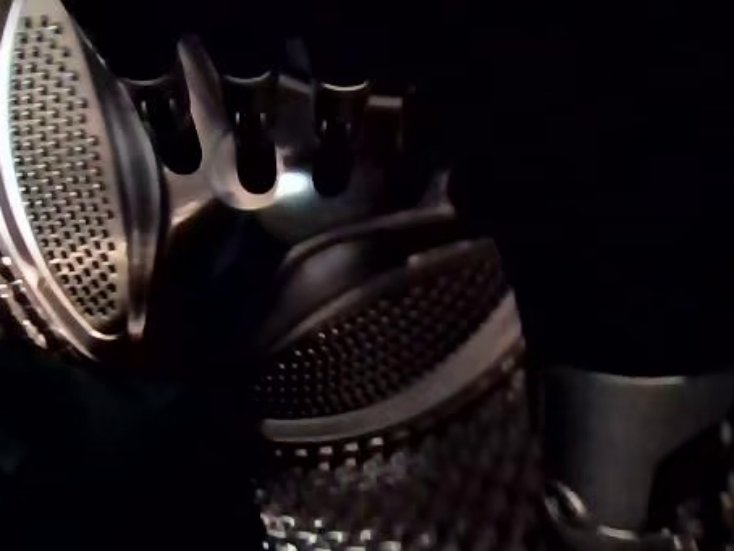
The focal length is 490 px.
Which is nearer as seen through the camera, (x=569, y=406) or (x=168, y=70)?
(x=569, y=406)

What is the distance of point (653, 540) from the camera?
9.4cm

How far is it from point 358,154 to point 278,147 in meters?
0.043

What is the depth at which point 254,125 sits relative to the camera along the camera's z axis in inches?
5.81

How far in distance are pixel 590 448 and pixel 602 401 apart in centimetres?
1.0

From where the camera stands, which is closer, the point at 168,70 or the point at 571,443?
the point at 571,443

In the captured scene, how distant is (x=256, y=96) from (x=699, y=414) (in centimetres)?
12.4

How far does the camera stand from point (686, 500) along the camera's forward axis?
0.095 m

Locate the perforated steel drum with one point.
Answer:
[387, 333]

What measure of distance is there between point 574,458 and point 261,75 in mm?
107

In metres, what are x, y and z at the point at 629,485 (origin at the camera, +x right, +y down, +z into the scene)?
(0.047, 0.038, 0.088)

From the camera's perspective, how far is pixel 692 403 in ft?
0.286

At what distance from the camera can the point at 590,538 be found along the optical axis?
9.5 centimetres

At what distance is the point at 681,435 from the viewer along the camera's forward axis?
0.095 meters

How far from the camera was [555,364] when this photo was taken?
3.39 inches

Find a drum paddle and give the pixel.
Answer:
(63,172)

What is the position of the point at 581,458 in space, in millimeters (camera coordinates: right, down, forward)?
(38, 32, 86)

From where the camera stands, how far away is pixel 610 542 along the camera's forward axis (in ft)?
0.316
